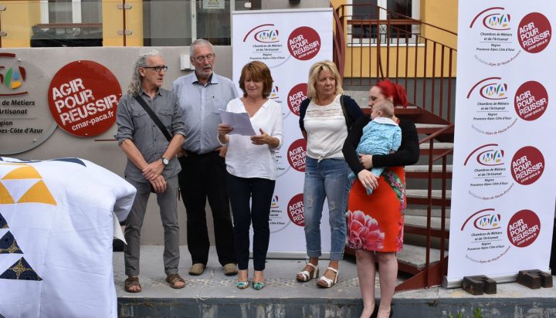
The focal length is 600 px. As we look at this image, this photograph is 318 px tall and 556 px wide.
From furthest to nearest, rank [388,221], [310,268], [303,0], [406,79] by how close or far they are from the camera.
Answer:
[406,79]
[303,0]
[310,268]
[388,221]

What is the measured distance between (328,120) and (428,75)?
12.8 ft

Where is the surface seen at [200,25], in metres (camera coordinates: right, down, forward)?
(-0.78, -1.34, 5.99)

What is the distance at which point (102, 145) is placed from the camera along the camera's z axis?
5.83 meters

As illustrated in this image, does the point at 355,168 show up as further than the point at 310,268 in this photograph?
No

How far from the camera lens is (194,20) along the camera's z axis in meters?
6.02

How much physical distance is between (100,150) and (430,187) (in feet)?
10.6

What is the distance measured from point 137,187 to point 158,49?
6.48ft

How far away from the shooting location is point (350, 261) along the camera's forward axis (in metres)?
5.27

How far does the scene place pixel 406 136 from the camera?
3799 millimetres

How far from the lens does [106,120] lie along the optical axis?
19.0 feet

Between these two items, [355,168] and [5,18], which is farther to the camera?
[5,18]

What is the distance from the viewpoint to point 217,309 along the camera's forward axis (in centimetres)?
420

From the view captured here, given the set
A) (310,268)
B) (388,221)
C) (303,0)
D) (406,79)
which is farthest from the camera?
(406,79)

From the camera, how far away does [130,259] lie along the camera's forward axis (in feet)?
14.5

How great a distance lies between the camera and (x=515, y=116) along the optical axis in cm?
433

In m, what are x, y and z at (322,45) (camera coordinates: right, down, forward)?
(0.38, -0.97, 5.11)

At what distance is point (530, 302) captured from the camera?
4211mm

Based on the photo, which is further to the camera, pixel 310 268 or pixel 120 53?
pixel 120 53

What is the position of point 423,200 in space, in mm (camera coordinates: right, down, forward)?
(1257, 357, 5176)

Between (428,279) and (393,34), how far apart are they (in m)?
5.07

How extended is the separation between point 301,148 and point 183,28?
185 centimetres

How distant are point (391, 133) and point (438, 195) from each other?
2.01 m
